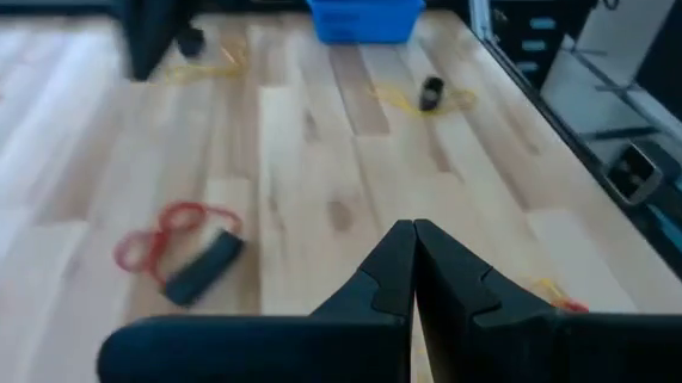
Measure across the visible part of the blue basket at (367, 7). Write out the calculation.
Physical size ≈ 14.4 cm
Edge pixels: (312, 8), (423, 8)
Size in the image = 423 - 312 = 111 px
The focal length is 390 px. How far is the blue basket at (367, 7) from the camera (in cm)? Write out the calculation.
Depth = focal length × physical size / size in the image = 390 × 14.4 / 111 = 50.6 cm
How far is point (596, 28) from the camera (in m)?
2.420
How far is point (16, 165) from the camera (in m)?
0.331
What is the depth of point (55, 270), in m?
0.267
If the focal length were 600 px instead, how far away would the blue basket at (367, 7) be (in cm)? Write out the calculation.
Depth = focal length × physical size / size in the image = 600 × 14.4 / 111 = 77.8 cm
